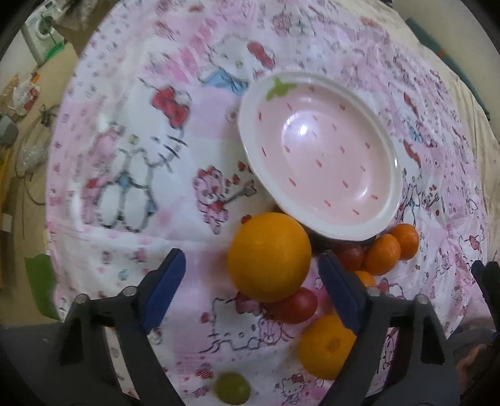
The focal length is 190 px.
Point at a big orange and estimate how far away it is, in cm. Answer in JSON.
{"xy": [269, 257], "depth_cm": 10.6}
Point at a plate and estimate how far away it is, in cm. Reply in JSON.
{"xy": [380, 125], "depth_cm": 20.1}
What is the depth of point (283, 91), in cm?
18.9
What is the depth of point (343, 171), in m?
0.19
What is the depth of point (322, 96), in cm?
20.6
